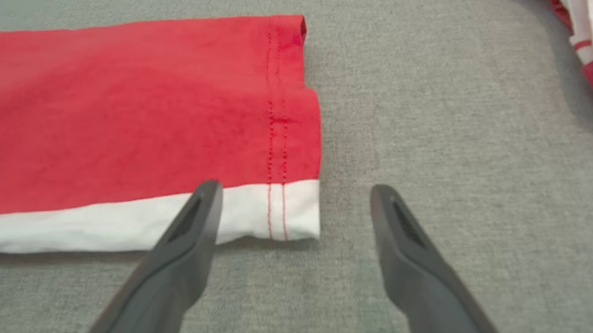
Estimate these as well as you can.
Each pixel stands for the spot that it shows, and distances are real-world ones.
the spot at <469, 123> → the spot at <545, 117> length: 34 mm
the spot at <22, 12> → the spot at <203, 201> length: 337 mm
the spot at <368, 300> → the spot at <197, 242> length: 71 mm
